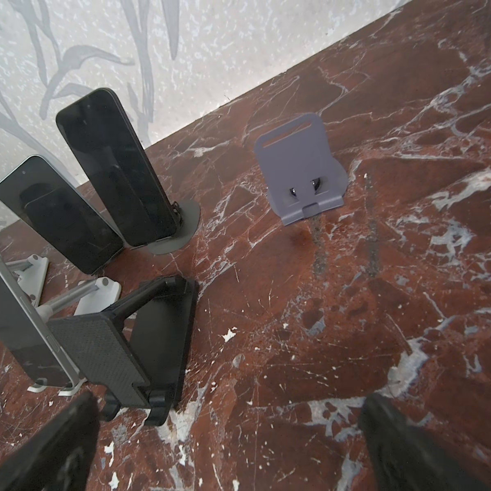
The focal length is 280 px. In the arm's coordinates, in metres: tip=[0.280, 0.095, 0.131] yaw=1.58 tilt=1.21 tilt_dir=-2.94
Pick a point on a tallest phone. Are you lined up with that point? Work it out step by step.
Tallest phone: pixel (115, 170)
Where the gripper would land if lowered straight down: (311, 445)
Gap right in the image: about -0.126 m
Gap up in the image: about 0.216 m
Image right, in the arm's axes = (cos(yaw), sin(yaw)) = (cos(1.58), sin(1.58)) = (-0.009, 1.000)
Image up, in the arm's axes = (-sin(yaw), cos(yaw)) = (-1.000, -0.009)
Move = gap right * image right + gap up * image up = -0.126 * (-0.009, 1.000) + 0.216 * (-1.000, -0.009) = (-0.215, -0.128) m
Target = tip + move = (0.280, 0.095) + (-0.215, -0.128) = (0.065, -0.033) m
Length of the move = sqrt((-0.215)^2 + (-0.128)^2) = 0.250 m
Lined up (within 0.02 m)? 0.250 >= 0.02, so no
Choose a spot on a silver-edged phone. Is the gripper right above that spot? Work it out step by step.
Silver-edged phone: pixel (13, 314)
Where the gripper would land if lowered straight down: (311, 445)
Gap right in the image: about -0.221 m
Gap up in the image: about 0.096 m
Image right, in the arm's axes = (cos(yaw), sin(yaw)) = (cos(1.58), sin(1.58)) = (-0.009, 1.000)
Image up, in the arm's axes = (-sin(yaw), cos(yaw)) = (-1.000, -0.009)
Move = gap right * image right + gap up * image up = -0.221 * (-0.009, 1.000) + 0.096 * (-1.000, -0.009) = (-0.094, -0.222) m
Target = tip + move = (0.280, 0.095) + (-0.094, -0.222) = (0.186, -0.127) m
Length of the move = sqrt((-0.094)^2 + (-0.222)^2) = 0.241 m
Lined up (within 0.02 m)? 0.241 >= 0.02, so no
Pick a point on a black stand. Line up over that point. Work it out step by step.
Black stand: pixel (115, 344)
Where the gripper would land if lowered straight down: (311, 445)
Gap right in the image: about -0.105 m
Gap up in the image: about 0.054 m
Image right, in the arm's axes = (cos(yaw), sin(yaw)) = (cos(1.58), sin(1.58)) = (-0.009, 1.000)
Image up, in the arm's axes = (-sin(yaw), cos(yaw)) = (-1.000, -0.009)
Move = gap right * image right + gap up * image up = -0.105 * (-0.009, 1.000) + 0.054 * (-1.000, -0.009) = (-0.053, -0.105) m
Target = tip + move = (0.280, 0.095) + (-0.053, -0.105) = (0.227, -0.010) m
Length of the move = sqrt((-0.053)^2 + (-0.105)^2) = 0.118 m
Lined up before the move (within 0.02 m)? 0.118 >= 0.02, so no
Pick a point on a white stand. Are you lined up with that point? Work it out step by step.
White stand: pixel (98, 296)
Where the gripper would land if lowered straight down: (311, 445)
Gap right in the image: about -0.230 m
Gap up in the image: about 0.158 m
Image right, in the arm's axes = (cos(yaw), sin(yaw)) = (cos(1.58), sin(1.58)) = (-0.009, 1.000)
Image up, in the arm's axes = (-sin(yaw), cos(yaw)) = (-1.000, -0.009)
Move = gap right * image right + gap up * image up = -0.230 * (-0.009, 1.000) + 0.158 * (-1.000, -0.009) = (-0.156, -0.231) m
Target = tip + move = (0.280, 0.095) + (-0.156, -0.231) = (0.124, -0.136) m
Length of the move = sqrt((-0.156)^2 + (-0.231)^2) = 0.279 m
Lined up (within 0.02 m)? 0.279 >= 0.02, so no
